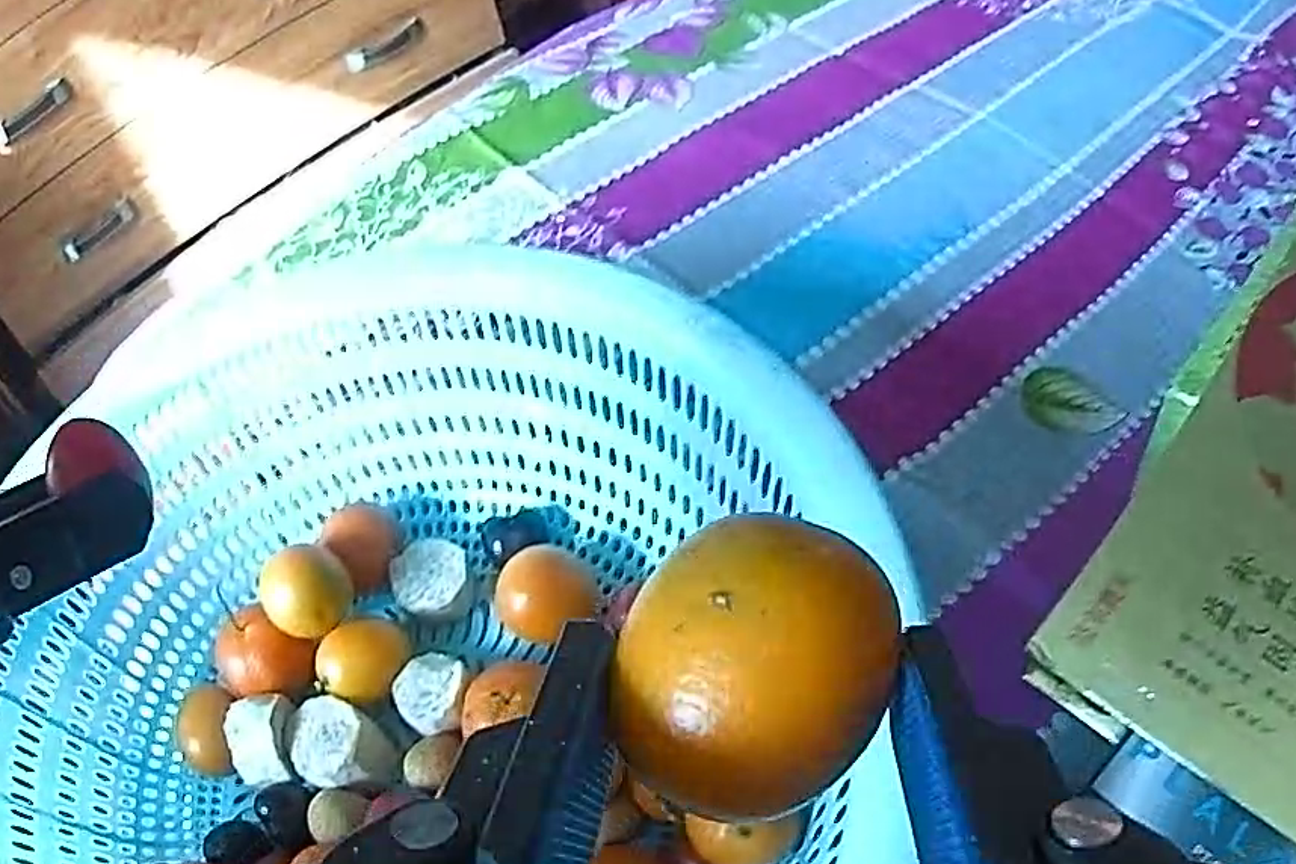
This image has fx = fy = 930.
Going by the image alone, is the large orange located at x=762, y=639 on the right or the left of the light blue perforated basket located at x=452, y=387?

Right.

Does the large orange located at x=762, y=639 lie closer to the camera than the light blue perforated basket located at x=452, y=387, or farther from it?

Closer.

Would you say the large orange located at x=762, y=639 is wider than 80 mm? Write 1 for yes and 0 for no.

0

Looking at the picture, is the light blue perforated basket located at x=452, y=387 down or up from the large orange located at x=762, y=639? Just say which.

Up.

